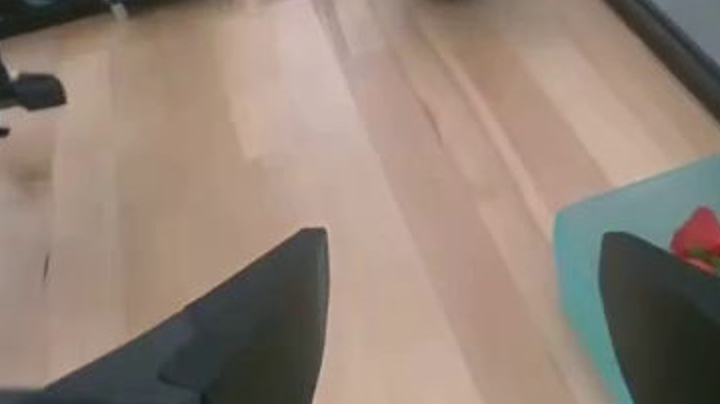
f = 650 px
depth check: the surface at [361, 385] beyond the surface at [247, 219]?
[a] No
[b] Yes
a
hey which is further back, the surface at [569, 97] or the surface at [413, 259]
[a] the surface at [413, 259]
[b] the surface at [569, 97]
b
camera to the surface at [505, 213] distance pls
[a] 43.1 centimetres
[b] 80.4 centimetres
a
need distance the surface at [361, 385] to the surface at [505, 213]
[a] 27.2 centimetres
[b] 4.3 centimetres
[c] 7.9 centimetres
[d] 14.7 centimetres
d
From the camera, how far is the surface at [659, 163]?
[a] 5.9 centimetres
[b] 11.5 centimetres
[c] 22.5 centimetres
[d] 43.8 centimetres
d
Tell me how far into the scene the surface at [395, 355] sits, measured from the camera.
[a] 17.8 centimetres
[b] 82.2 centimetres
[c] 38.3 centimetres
c
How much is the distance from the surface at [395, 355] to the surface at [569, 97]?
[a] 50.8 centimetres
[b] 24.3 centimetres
b
